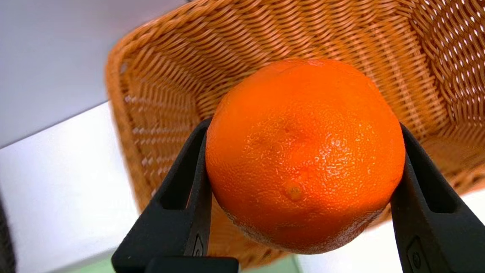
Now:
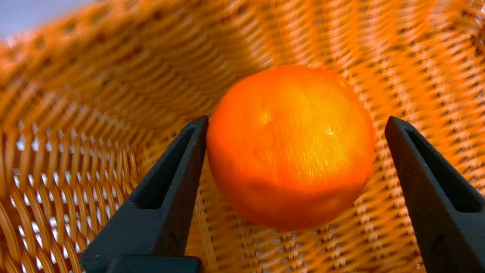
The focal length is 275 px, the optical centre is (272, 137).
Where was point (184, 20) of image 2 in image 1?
[229, 11]
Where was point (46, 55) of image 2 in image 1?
[160, 31]
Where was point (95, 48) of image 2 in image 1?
[183, 27]
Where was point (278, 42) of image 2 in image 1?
[282, 23]
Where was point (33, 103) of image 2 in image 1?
[149, 58]
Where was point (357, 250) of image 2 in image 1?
hidden
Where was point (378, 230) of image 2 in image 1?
hidden
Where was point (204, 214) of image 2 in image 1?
hidden
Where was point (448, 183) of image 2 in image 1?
on the gripper
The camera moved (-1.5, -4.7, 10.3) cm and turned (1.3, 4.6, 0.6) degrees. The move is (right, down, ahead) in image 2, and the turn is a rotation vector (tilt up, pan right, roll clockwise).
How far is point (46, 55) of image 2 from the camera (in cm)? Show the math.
Same point in image 1: (160, 31)
Lens distortion: small
Without the rotation = (160, 31) rotated by (-1.3, -4.6, -0.6) degrees = (133, 36)
Parallax in x = 133 − 46 = 87 px
Pixels from centre = 133 − 272 = -139 px
Depth = (focal length × move right − pixels from centre × move ahead) / parallax = (275 × (-1.5) − (-139) × 10.3) / 87 = (-412.5 − (-1431.7)) / 87 = 1019.2 / 87 = 11.7 cm
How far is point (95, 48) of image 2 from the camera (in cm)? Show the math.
Same point in image 1: (183, 27)
Lens distortion: small
Without the rotation = (183, 27) rotated by (-1.3, -4.6, -0.6) degrees = (158, 32)
Parallax in x = 158 − 95 = 63 px
Pixels from centre = 158 − 272 = -114 px
Depth = (focal length × move right − pixels from centre × move ahead) / parallax = (275 × (-1.5) − (-114) × 10.3) / 63 = (-412.5 − (-1174.2)) / 63 = 761.7 / 63 = 12.1 cm
